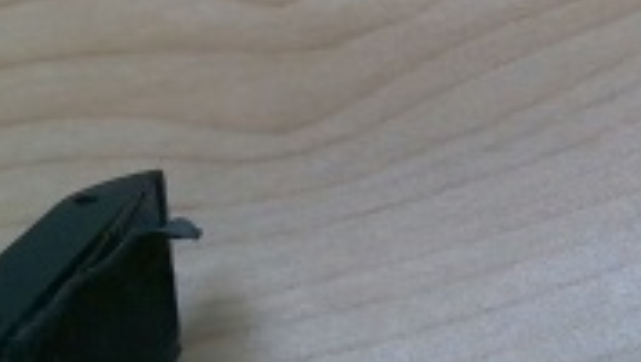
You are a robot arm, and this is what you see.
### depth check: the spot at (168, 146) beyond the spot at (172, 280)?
Yes

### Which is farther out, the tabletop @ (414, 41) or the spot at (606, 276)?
The tabletop @ (414, 41)

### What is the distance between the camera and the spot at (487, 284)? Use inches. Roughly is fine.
4 inches

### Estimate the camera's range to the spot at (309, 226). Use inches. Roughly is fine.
4 inches

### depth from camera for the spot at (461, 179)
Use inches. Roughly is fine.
4 inches

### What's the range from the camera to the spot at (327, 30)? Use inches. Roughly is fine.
5 inches

